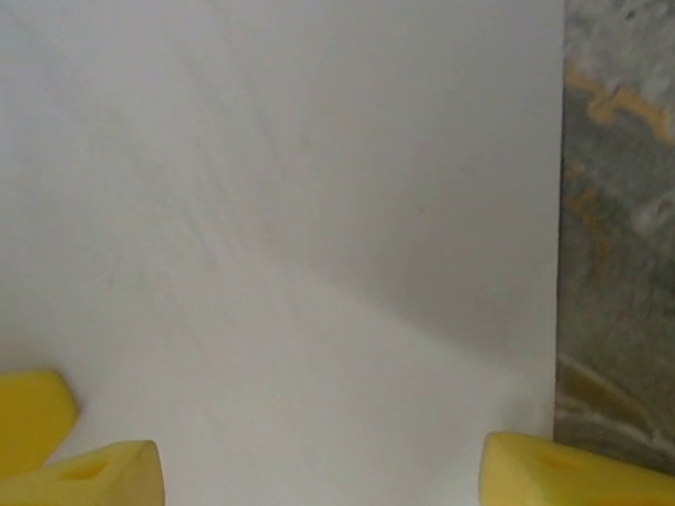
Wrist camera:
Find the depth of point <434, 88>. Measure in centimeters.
Somewhere near 8.7 cm.
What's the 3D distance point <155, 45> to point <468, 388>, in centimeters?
approx 9.2 cm
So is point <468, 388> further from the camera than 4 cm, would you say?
Yes
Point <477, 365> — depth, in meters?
0.096 m, roughly.
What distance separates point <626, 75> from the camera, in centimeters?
Point <626, 75> sits about 7.0 cm away.
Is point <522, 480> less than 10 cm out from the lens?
Yes
